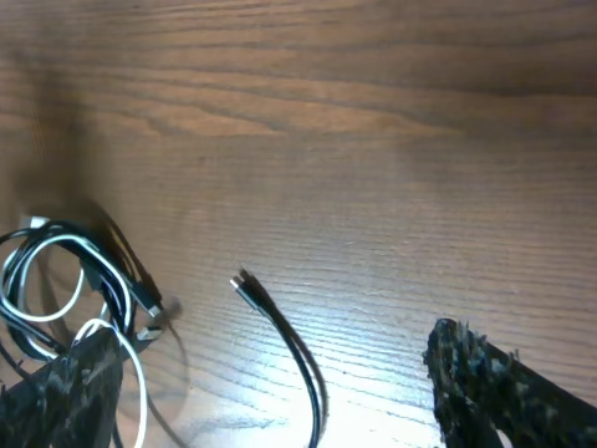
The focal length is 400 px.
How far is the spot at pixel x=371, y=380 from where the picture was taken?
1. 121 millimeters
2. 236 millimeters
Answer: 2. 236 millimeters
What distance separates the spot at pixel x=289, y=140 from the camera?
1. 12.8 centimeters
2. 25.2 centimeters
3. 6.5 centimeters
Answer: 2. 25.2 centimeters
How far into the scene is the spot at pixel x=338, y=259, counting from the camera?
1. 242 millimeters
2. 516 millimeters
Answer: 1. 242 millimeters
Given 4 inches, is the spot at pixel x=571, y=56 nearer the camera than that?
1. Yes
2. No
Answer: 2. No
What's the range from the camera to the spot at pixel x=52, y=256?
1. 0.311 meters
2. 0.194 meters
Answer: 1. 0.311 meters
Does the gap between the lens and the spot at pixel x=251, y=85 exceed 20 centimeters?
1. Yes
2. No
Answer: 1. Yes
